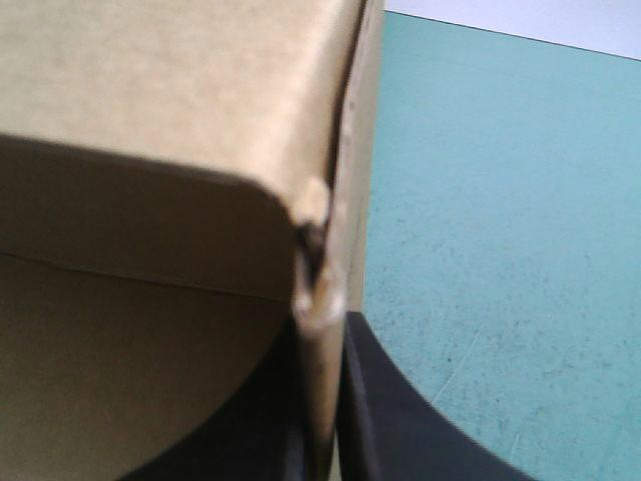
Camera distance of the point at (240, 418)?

It's 74 millimetres away.

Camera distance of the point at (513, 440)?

It's 256 millimetres away.

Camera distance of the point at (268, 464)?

It's 62 millimetres away.

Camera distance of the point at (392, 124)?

It's 377 millimetres away.

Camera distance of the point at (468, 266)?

It's 312 millimetres away.

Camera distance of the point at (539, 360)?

It's 279 millimetres away.

